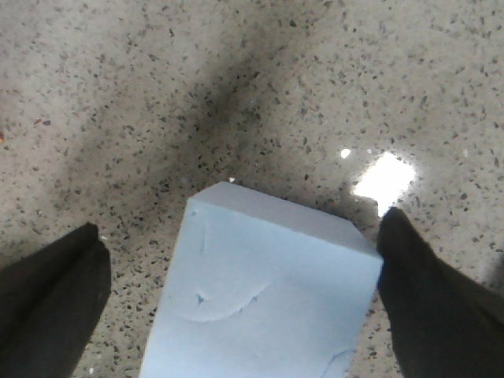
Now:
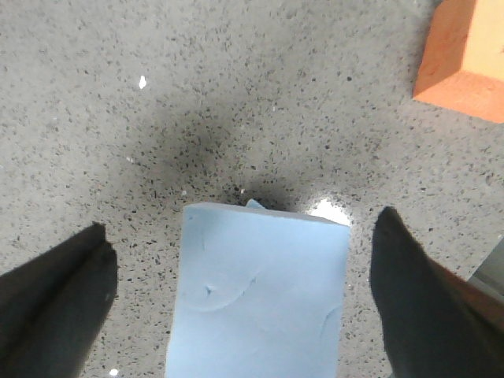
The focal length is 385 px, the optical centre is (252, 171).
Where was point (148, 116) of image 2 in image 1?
[396, 80]
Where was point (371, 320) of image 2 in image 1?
out of view
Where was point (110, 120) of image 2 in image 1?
[337, 93]
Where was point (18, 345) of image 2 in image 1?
on the gripper
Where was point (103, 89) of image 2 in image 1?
[322, 46]
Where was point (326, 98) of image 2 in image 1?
out of view
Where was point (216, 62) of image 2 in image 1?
out of view
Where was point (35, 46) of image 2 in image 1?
out of view
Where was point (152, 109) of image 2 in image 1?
[402, 70]
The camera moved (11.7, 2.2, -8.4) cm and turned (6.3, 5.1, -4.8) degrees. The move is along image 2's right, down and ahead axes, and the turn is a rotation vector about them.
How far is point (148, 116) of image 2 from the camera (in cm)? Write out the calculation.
Same point in image 1: (396, 80)
Lens distortion: small
With the camera's turn undone = (396, 80) rotated by (-6.3, -5.1, 4.8) degrees = (361, 136)
Disparity in x = 361 - 148 = 213 px
Pixels from centre = 361 - 252 = 109 px
Depth = (focal length · move right - pixels from centre · move ahead) / disparity = (385 · 11.7 - 109 · (-8.4)) / 213 = (4504.5 - (-915.6)) / 213 = 5420.1 / 213 = 25.4 cm
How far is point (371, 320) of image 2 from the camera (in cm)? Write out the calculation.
Same point in image 1: out of view, so can't triangulate
Depth by eye ≈ 24.6 cm
